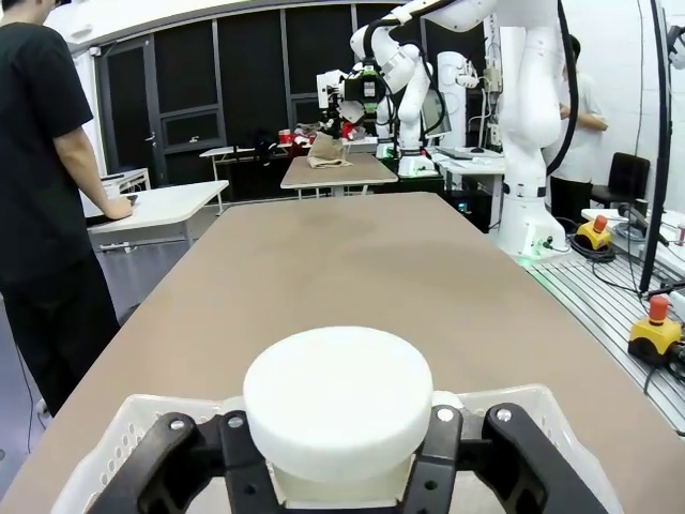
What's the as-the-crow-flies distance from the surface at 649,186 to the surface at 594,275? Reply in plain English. Around 2.39 m, point to point.
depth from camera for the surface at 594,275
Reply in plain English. Somewhere near 0.82 m.
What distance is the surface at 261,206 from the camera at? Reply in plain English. I'd say 1.05 m.
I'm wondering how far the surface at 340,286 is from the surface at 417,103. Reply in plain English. They're about 1.71 m apart.
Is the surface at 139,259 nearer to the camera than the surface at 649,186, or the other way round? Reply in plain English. The surface at 649,186 is nearer the lens.
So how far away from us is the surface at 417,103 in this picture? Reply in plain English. The camera is 1.95 m from the surface at 417,103.
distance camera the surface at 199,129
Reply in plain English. Approximately 4.64 m.
